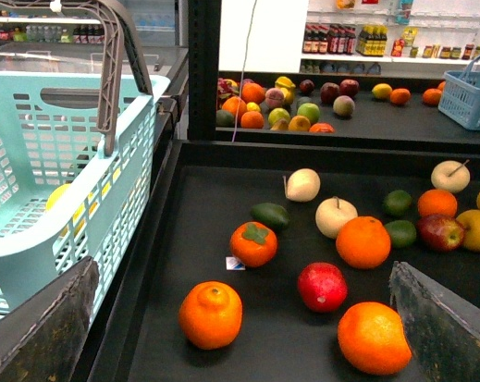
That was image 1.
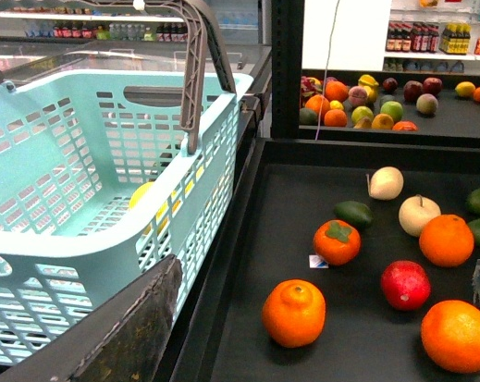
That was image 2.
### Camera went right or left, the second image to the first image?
right

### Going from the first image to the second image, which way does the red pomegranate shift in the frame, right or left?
right

